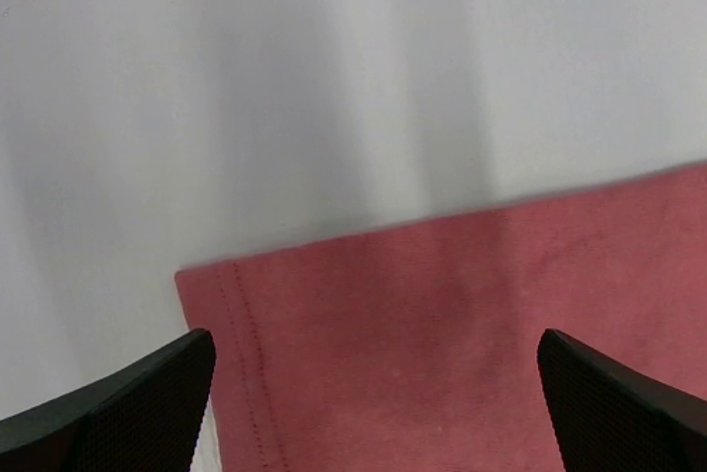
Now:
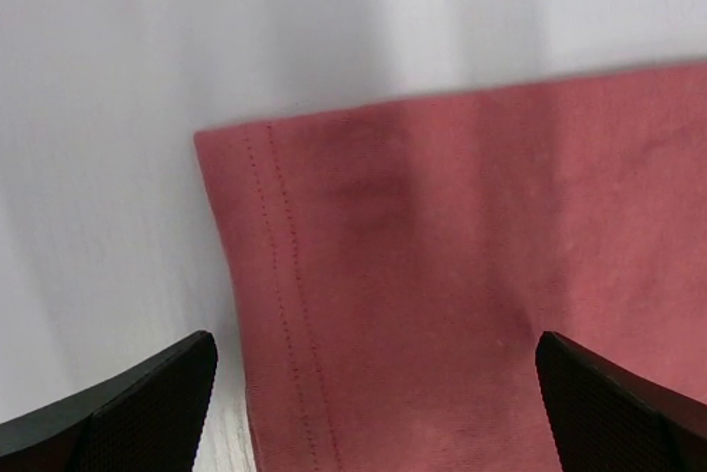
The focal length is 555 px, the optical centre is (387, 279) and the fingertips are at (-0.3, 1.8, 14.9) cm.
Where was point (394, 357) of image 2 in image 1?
[351, 448]
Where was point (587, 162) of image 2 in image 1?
[499, 275]
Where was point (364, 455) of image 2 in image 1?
out of view
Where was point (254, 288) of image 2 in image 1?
[227, 397]
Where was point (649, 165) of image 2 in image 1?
[548, 274]
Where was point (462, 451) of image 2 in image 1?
out of view
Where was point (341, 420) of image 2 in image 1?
out of view
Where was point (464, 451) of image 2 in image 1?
out of view
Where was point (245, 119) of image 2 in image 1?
[215, 259]
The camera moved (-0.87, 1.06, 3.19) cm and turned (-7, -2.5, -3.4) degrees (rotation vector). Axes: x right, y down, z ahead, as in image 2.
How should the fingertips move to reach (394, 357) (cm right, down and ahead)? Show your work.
Match in image 1: (351, 448)
Lens distortion: small
Without the rotation = (351, 448) rotated by (7, 2.5, 3.4) degrees = (368, 374)
Shift in x = 368 - 394 = -26 px
Pixels from centre = 368 - 387 = -19 px
Depth = (focal length · move right - pixels from centre · move ahead) / shift = (555 · (-0.87) - (-19) · 3.19) / (-26) = (-482.85 - (-60.61)) / (-26) = -422.24 / (-26) = 16.2 cm
Right of the camera = (x - centre x) · depth / focal length = (394 - 387) · 16.2 / 555 = 0.2 cm
Down from the camera = (y - centre y) · depth / focal length = (357 - 279) · 16.2 / 555 = 2.3 cm
Offset = (right, down, depth) - fingertips = (0.2, 2.3, 16.2) - (-0.3, 1.8, 14.9) = (0.5, 0.5, 1.3) cm
Is that point where the fingertips would close? maybe
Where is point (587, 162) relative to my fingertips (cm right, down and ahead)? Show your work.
Match in image 1: (499, 275)
Lens distortion: small
Without the rotation = (499, 275) rotated by (7, 2.5, 3.4) degrees = (528, 214)
Shift in x = 528 - 587 = -59 px
Pixels from centre = 528 - 387 = 141 px
Depth = (focal length · move right - pixels from centre · move ahead) / shift = (555 · (-0.87) - 141 · 3.19) / (-59) = (-482.85 - 449.79) / (-59) = -932.64 / (-59) = 15.8 cm
Right of the camera = (x - centre x) · depth / focal length = (587 - 387) · 15.8 / 555 = 5.7 cm
Down from the camera = (y - centre y) · depth / focal length = (162 - 279) · 15.8 / 555 = -3.3 cm
Offset = (right, down, depth) - fingertips = (5.7, -3.3, 15.8) - (-0.3, 1.8, 14.9) = (6.0, -5.1, 0.9) cm
Is that point where the fingertips would close? no
